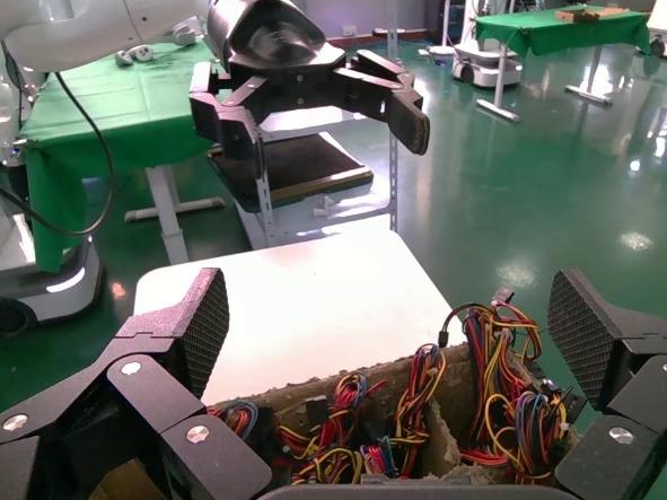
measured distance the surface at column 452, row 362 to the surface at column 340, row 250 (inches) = 25
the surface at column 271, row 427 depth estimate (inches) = 16
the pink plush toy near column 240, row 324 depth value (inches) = not in view
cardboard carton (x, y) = column 382, row 400
